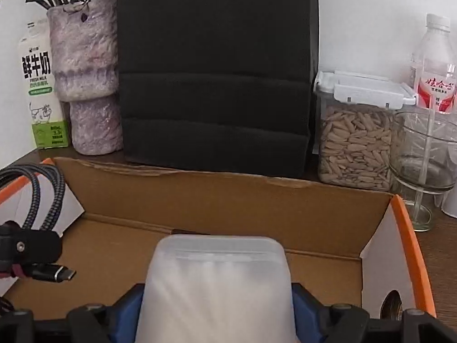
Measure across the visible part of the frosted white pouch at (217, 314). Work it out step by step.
True span ≈ 5.4 cm
Edges: (140, 314), (293, 314)
Apparent span = 293 - 140 = 153 px
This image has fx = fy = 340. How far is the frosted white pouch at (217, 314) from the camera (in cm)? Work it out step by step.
Depth = focal length · true span / apparent span = 340 · 5.4 / 153 = 12.0 cm
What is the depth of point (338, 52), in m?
0.407
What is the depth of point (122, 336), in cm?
9.7
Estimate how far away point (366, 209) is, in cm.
25.2
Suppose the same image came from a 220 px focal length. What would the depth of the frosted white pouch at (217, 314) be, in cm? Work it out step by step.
Depth = focal length · true span / apparent span = 220 · 5.4 / 153 = 7.8 cm
